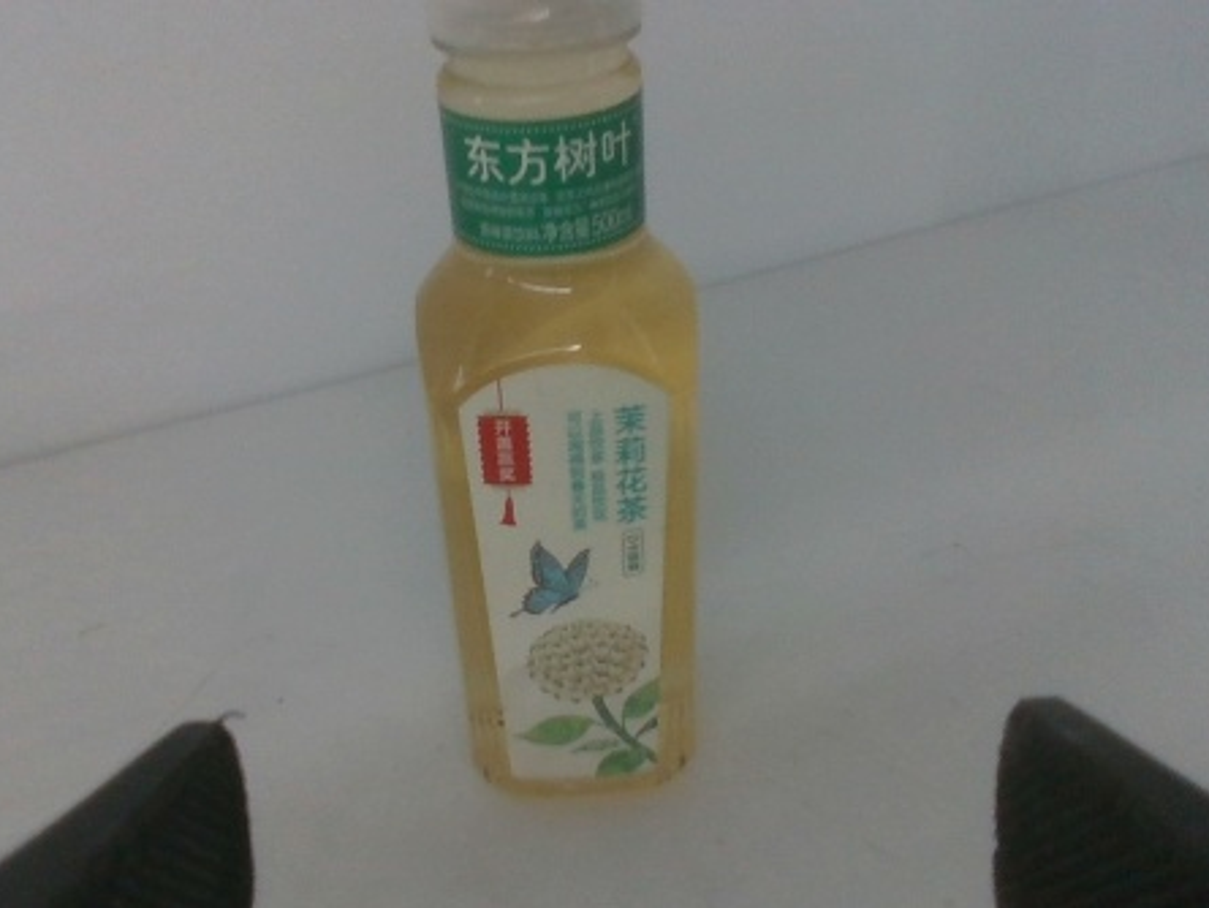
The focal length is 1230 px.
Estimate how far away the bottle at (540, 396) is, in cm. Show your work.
Physical size ≈ 5.6 cm
Edges: (427, 396), (696, 396)
Size in pixels = 696 - 427 = 269 px
Distance = focal length × physical size / size in pixels = 1230 × 5.6 / 269 = 25.6 cm
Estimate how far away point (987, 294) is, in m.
0.536
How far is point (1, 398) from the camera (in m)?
0.456
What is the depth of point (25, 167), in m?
0.419
